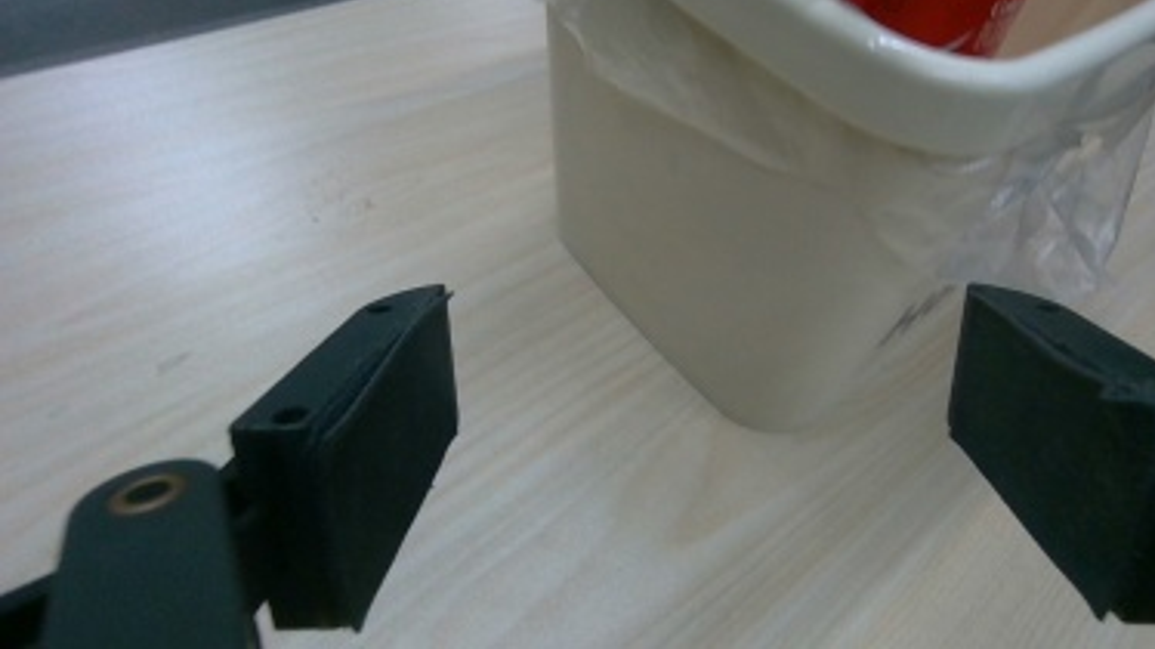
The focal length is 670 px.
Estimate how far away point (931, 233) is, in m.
0.15
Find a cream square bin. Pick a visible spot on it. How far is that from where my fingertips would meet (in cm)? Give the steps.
Where the fingertips would meet: at (712, 323), depth ≈ 11.4 cm
Cream square bin: at (807, 165), depth ≈ 14.8 cm
Ahead = object depth − fingertip depth = 14.8 − 11.4 = 3.4 cm
Right of the fingertips ≈ 2.4 cm
Down from the fingertips ≈ -3.3 cm
Straight-line distance = √(ahead² + right² + down²) = √(3.4² + 2.4² + (-3.3)²) = 5.3 cm
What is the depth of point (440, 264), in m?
0.27
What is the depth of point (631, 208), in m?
0.22
